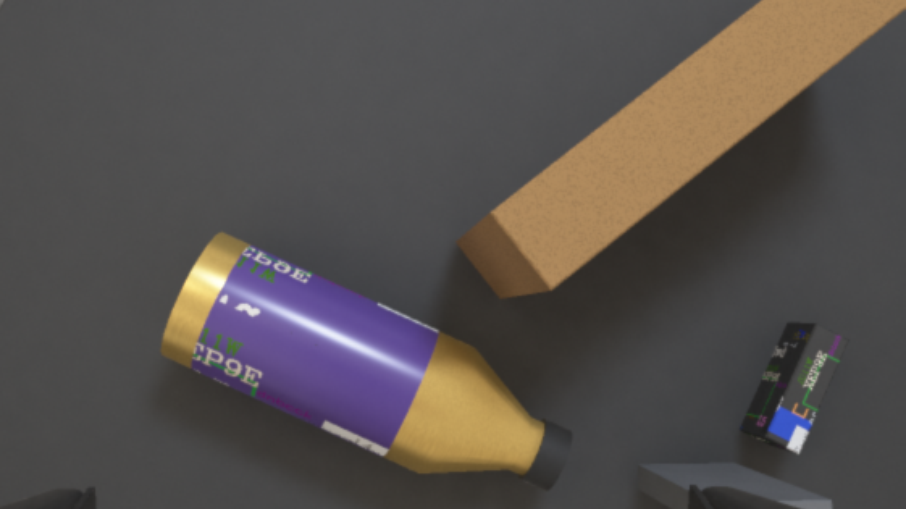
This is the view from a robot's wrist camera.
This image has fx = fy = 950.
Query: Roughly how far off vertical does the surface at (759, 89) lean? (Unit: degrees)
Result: 90
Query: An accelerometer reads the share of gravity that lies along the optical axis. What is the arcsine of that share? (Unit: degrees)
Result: 83
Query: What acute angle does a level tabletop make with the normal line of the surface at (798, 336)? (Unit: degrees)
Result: 0
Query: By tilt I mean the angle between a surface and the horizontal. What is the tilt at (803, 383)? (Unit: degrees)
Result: 0
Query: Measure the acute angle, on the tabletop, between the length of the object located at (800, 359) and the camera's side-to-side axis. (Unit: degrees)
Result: 64
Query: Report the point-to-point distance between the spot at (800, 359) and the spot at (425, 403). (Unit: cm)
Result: 18.2
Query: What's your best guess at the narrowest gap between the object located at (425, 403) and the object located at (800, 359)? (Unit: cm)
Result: 9.1
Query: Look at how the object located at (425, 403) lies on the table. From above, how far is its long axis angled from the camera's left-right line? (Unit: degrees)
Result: 24
